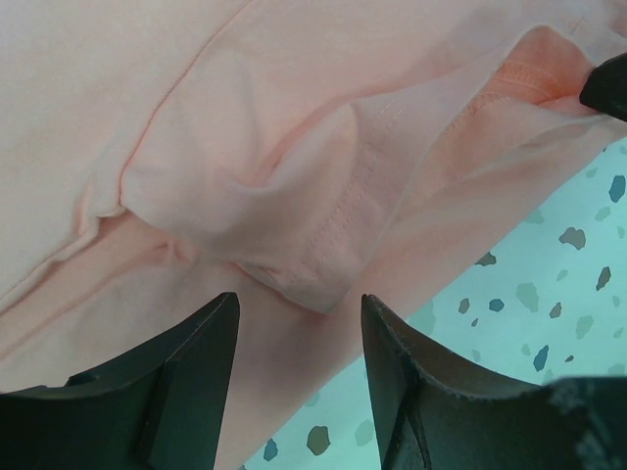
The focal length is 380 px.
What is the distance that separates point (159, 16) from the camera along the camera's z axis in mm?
134

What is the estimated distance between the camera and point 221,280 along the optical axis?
0.166 m

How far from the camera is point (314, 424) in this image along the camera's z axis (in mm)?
189

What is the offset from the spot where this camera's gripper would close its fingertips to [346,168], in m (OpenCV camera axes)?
(0.019, -0.052, 0.003)

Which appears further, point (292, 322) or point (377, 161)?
point (292, 322)

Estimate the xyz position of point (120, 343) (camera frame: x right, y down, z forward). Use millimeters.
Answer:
(-83, 44, 159)

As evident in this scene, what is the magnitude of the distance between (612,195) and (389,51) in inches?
6.28

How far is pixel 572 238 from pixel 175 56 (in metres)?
0.223

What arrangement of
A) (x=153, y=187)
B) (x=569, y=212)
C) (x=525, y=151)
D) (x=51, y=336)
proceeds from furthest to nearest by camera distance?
(x=569, y=212) > (x=525, y=151) > (x=51, y=336) > (x=153, y=187)

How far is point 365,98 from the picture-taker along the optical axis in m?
0.156

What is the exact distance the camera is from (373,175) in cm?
14.9

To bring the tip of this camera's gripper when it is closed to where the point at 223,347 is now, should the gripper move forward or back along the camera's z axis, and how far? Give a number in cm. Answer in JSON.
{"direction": "back", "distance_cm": 2.6}

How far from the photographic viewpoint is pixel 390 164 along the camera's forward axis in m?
0.147

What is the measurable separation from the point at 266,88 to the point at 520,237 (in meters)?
0.154

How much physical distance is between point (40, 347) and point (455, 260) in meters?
0.187

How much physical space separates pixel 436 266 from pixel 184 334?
0.429ft

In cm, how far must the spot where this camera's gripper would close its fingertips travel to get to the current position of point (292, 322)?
3.3

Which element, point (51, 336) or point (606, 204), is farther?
point (606, 204)

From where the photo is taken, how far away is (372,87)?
0.169 metres

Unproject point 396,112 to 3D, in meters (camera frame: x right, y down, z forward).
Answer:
(0.030, -0.049, 0.149)

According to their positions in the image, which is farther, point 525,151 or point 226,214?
point 525,151

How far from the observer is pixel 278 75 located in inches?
6.01

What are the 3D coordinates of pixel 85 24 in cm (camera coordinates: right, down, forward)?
(-8.0, -7.3, 12.9)

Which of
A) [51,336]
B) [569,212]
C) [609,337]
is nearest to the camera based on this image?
[51,336]

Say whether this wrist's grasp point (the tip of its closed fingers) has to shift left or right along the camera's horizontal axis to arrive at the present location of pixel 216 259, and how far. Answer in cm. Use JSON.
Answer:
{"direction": "left", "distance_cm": 3.6}

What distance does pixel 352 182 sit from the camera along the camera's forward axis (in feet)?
0.495

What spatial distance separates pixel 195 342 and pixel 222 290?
0.074 metres
